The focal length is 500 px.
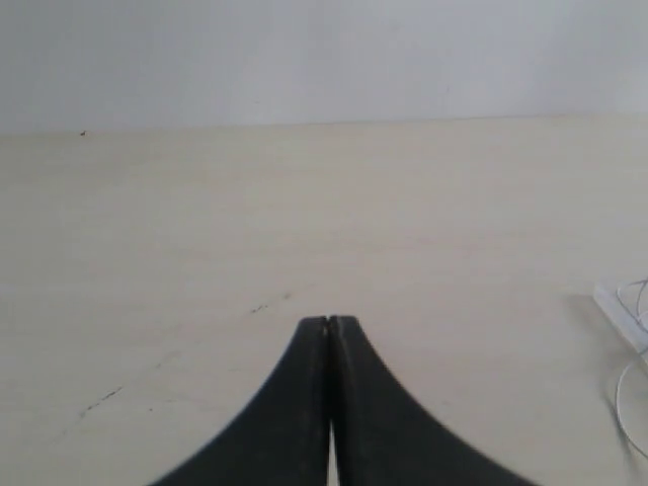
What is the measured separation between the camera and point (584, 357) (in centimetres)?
34.3

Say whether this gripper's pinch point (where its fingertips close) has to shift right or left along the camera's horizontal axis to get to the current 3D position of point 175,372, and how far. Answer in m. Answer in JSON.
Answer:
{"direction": "left", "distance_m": 0.099}

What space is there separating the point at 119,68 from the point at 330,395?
607mm

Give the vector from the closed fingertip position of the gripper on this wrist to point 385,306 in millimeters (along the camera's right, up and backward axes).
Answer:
(47, -34, -264)

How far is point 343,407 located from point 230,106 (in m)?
0.606

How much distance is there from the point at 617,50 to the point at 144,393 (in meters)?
0.675

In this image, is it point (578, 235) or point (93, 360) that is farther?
point (578, 235)

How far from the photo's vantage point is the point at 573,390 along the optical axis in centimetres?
32.1

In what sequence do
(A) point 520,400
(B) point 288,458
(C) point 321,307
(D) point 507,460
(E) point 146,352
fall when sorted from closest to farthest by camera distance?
(B) point 288,458, (D) point 507,460, (A) point 520,400, (E) point 146,352, (C) point 321,307

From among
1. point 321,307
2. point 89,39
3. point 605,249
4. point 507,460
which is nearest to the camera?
point 507,460

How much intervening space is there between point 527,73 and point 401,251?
362 mm

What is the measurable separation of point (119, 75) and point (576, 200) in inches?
21.20

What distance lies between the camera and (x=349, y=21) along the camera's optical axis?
597mm

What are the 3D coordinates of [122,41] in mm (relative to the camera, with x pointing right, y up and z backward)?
(-235, 211, -590)

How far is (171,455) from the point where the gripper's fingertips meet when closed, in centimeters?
21.3

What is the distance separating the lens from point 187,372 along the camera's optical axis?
33.3 cm

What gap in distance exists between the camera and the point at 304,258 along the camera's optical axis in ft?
1.418

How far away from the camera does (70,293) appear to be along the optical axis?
39.8 centimetres

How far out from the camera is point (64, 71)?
605 millimetres

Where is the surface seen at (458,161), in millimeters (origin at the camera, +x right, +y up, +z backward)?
(159, 69, -584)

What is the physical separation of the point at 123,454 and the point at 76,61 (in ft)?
1.586

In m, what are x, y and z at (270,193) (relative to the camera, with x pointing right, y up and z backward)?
(-0.054, 0.028, -0.524)

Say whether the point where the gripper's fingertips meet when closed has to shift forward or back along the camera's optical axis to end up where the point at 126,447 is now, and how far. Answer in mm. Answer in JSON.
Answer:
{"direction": "forward", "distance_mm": 170}

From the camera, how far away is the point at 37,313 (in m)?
0.380

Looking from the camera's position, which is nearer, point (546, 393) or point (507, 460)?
point (507, 460)

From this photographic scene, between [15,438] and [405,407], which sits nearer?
[405,407]

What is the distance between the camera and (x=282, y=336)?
359 mm
